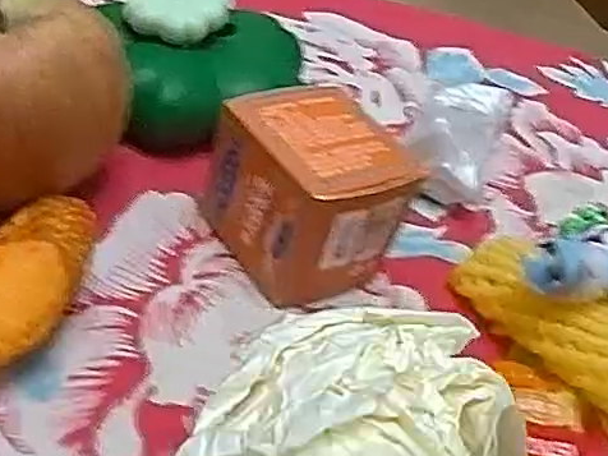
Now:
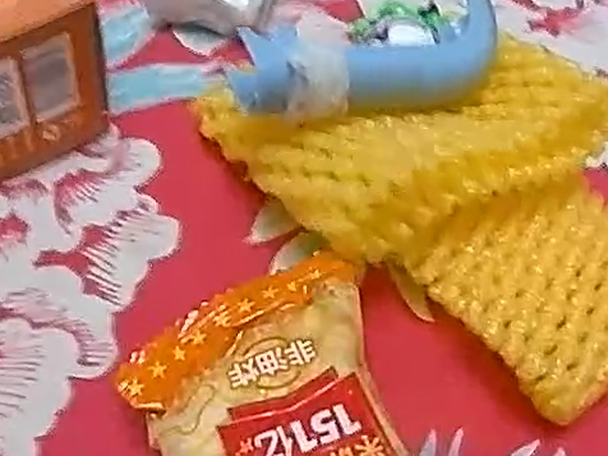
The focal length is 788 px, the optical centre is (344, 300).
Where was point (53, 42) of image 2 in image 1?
[393, 202]
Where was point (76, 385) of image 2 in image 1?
out of view
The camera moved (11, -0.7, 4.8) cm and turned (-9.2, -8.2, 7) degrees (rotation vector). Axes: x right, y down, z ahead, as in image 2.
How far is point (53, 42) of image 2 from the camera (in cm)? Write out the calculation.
In image 1: (393, 202)
Lens distortion: too large to triangulate
Estimated depth ≈ 17.0 cm
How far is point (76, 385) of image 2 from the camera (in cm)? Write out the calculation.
In image 1: out of view, so can't triangulate
Estimated depth ≈ 16.1 cm
